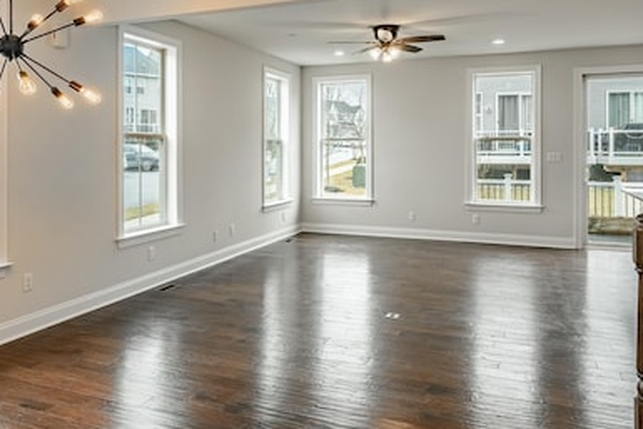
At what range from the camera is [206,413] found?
300 centimetres

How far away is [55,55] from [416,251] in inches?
198

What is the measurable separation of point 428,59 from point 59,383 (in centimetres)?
654

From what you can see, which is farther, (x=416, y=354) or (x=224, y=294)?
(x=224, y=294)

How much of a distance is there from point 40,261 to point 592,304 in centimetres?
473

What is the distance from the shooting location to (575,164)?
752cm

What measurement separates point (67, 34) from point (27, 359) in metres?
2.51

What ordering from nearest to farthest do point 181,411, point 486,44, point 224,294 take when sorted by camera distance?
1. point 181,411
2. point 224,294
3. point 486,44

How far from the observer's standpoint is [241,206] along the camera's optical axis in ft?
23.5

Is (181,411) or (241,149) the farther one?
(241,149)

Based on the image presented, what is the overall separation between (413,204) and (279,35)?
345 centimetres

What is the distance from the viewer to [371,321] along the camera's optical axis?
4.55m

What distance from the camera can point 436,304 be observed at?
501 cm

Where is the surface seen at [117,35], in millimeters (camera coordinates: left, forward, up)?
(1881, 4788, 1649)

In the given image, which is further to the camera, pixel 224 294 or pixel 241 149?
pixel 241 149

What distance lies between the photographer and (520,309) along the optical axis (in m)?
4.89

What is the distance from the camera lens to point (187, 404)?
3087mm

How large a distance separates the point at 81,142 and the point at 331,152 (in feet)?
16.1

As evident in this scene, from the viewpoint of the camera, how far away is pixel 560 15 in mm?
5481

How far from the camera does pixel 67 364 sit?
3.61 meters

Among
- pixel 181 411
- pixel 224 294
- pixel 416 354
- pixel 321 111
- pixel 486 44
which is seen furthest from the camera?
pixel 321 111

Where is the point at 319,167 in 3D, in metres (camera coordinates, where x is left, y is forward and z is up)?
(0.03, 8.92, 0.79)

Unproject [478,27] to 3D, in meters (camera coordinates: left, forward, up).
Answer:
(-1.77, 6.02, 2.12)
